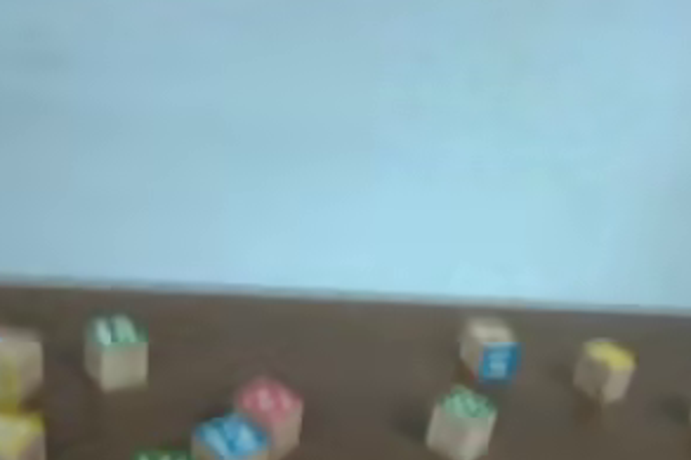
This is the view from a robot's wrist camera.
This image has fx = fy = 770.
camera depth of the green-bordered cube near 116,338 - 47.7 cm
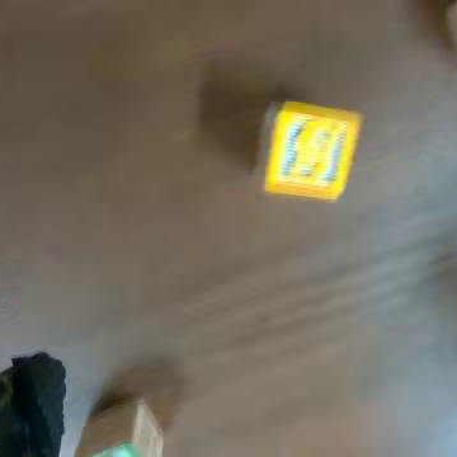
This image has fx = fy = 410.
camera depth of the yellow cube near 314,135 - 15.1 cm
